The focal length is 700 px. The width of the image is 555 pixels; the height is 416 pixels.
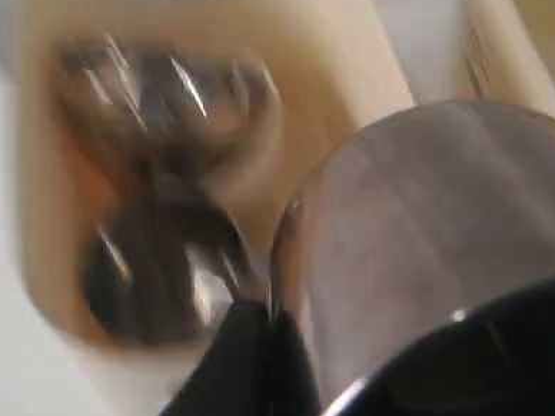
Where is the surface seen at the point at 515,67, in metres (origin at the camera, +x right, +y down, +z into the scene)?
(0.130, -0.077, 0.383)

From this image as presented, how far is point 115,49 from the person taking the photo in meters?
0.42

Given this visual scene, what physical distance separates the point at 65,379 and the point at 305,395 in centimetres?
38.0

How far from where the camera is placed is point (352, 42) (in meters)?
0.41

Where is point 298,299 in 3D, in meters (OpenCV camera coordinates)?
(0.003, 0.013, 0.100)

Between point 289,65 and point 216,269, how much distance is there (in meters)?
0.17

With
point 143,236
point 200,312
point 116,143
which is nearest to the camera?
point 200,312

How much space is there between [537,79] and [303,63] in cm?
15.1

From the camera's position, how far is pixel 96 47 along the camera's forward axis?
0.41m

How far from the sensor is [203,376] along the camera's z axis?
0.09 meters

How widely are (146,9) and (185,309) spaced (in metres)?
0.19

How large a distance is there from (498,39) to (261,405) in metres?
0.36

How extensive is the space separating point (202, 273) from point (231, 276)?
0.55 inches

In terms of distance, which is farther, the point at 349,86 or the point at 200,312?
the point at 349,86

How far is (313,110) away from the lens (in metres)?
0.47

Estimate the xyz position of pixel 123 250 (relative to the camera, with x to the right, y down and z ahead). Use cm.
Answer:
(-7.6, 2.1, 34.9)

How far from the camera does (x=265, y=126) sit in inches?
17.12

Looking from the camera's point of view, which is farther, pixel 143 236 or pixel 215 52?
pixel 215 52

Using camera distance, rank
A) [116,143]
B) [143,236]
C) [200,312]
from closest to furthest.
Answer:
[200,312] < [143,236] < [116,143]

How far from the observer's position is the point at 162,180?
1.302 feet

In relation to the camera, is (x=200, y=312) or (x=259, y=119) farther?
(x=259, y=119)

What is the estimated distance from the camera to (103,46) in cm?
41.3

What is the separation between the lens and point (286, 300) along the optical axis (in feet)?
0.34
